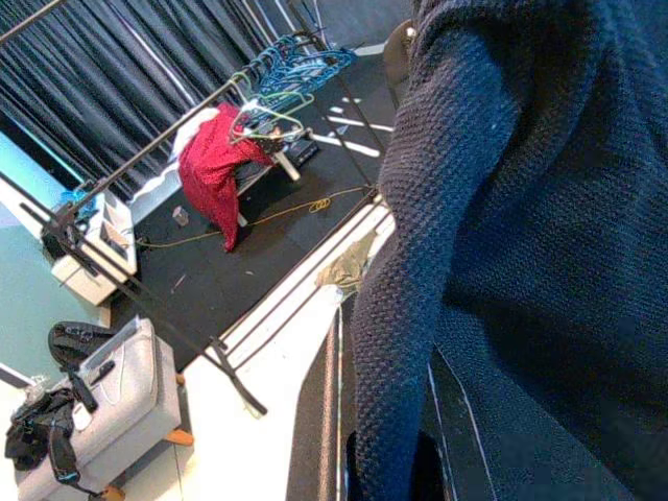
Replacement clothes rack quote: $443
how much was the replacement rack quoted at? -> $443
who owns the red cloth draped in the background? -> Can't tell from the photo.
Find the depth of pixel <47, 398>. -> 52.3 in.
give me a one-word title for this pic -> Wardrobe
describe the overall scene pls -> A tilted view of a room with dark textured fabric filling the right side up close. Behind it is a metal rail with blue and green hangers, a red cloth draped over something, and dark curtains. At lower left there's a light upholstered stool with black items on top.
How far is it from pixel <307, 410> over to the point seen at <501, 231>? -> 2.0 in.
